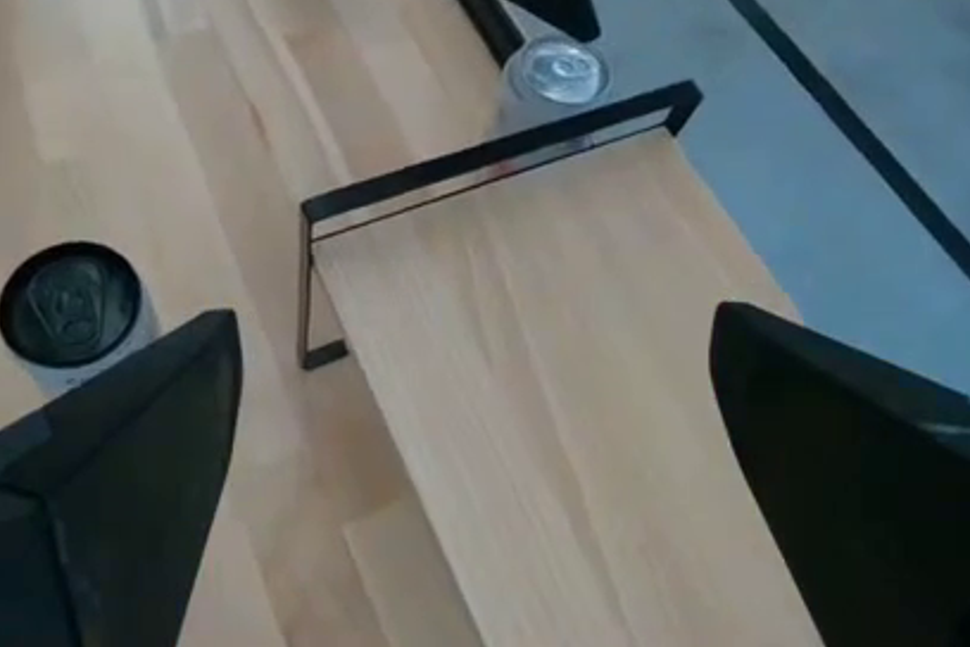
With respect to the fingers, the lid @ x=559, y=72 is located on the right.
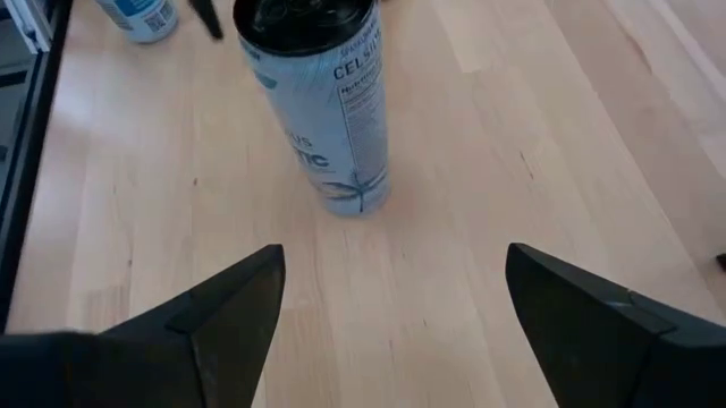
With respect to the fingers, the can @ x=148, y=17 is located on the left.
